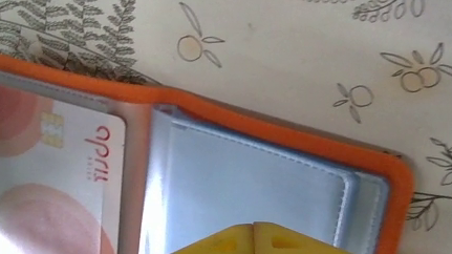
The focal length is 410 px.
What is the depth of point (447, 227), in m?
0.10
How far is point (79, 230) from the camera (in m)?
0.14
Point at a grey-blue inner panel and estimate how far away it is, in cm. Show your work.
Location: (245, 183)
Edges: (146, 185), (385, 209)
Size in pixels = sqrt((385 - 146)^2 + (209 - 185)^2) = 240 px
Actual size ≈ 7.1 cm
Depth = focal length * actual size / size in pixels = 410 * 7.1 / 240 = 12.1 cm
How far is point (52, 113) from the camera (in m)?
0.13
